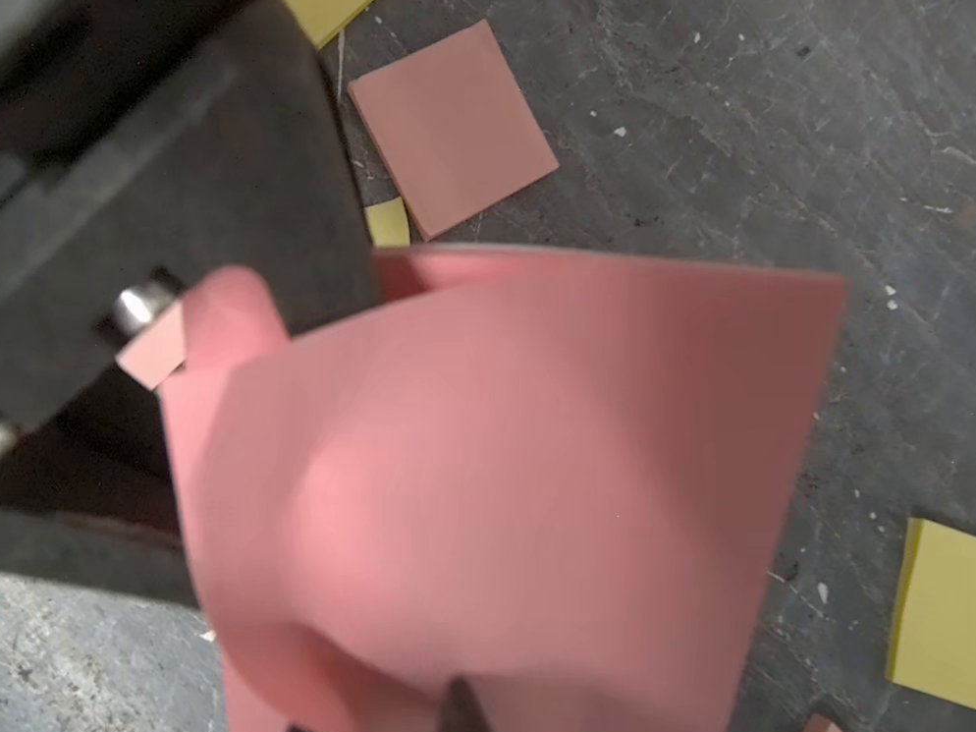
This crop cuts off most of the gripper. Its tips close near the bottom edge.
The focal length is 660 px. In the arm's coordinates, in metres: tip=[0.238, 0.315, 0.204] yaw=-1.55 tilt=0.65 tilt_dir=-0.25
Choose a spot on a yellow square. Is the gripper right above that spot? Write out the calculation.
Yellow square: pixel (973, 618)
Spot straight below the gripper: (312, 533)
Error right in the picture ≈ 0.332 m
Error up in the picture ≈ -0.044 m
Picture right, in the arm's axes = (cos(yaw), sin(yaw)) = (cos(-1.55), sin(-1.55)) = (0.021, -1.000)
Picture up, in the arm's axes = (-sin(yaw), cos(yaw)) = (1.000, 0.021)
Move = error right × picture right + error up × picture up = 0.332 × (0.021, -1.000) + (-0.044) × (1.000, 0.021) = (-0.037, -0.333) m
Goal = tip + move = (0.238, 0.315) + (-0.037, -0.333) = (0.201, -0.018) m
Length of the move = √((-0.037)² + (-0.333)²) = 0.335 m
Lined up (within 0.02 m)? 0.335 ≥ 0.02, so no
